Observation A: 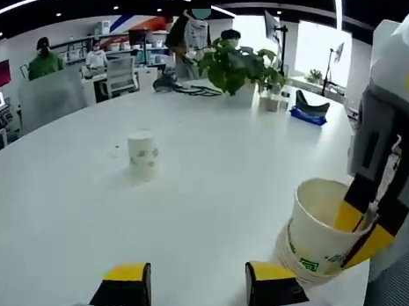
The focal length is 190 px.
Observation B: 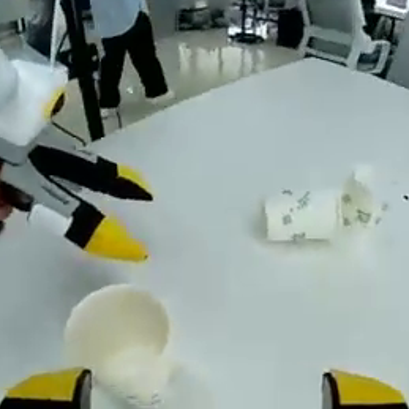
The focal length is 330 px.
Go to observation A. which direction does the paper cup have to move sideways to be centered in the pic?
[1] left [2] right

2

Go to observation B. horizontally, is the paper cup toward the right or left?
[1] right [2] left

1

